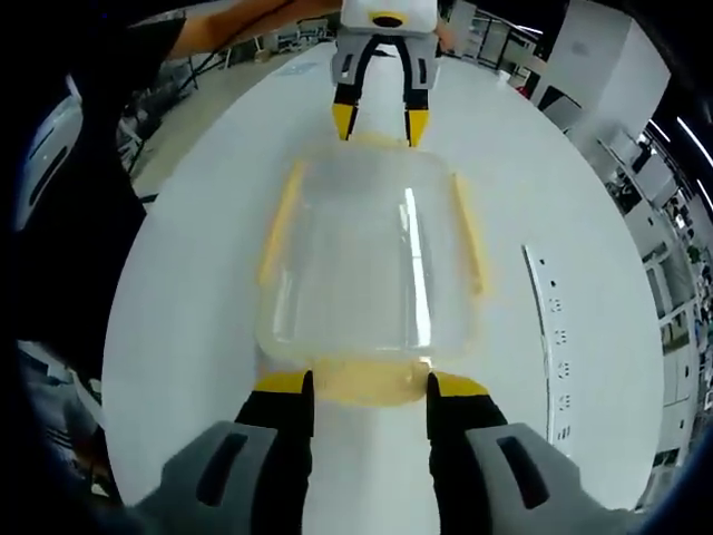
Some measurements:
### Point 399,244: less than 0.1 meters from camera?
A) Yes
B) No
B

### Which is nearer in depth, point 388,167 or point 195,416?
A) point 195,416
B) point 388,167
A

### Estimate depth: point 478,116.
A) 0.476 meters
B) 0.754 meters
A

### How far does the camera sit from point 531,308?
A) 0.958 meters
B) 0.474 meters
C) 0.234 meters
C

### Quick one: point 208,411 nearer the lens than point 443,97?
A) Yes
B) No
A

